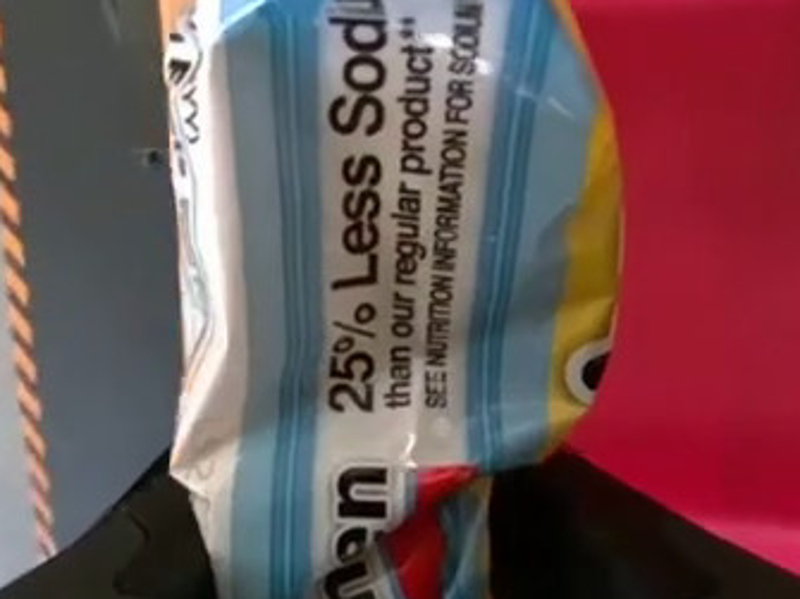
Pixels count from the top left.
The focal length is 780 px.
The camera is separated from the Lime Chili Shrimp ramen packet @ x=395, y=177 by 6 centimetres.
